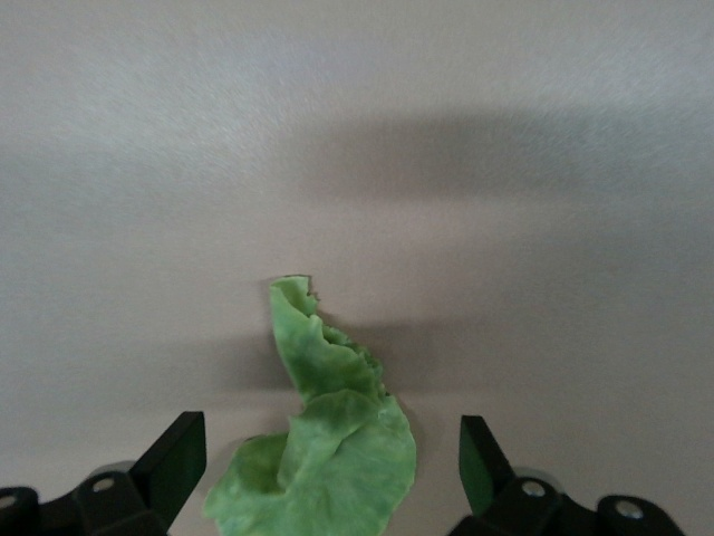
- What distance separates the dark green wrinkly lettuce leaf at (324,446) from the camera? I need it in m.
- 0.185 m
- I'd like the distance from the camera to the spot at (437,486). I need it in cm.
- 21.9 cm
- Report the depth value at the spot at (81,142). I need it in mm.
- 169 mm
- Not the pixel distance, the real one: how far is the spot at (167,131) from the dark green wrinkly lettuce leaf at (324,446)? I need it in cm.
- 14.4 cm
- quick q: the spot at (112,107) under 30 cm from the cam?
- yep
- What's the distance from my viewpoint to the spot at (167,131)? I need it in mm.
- 168 mm
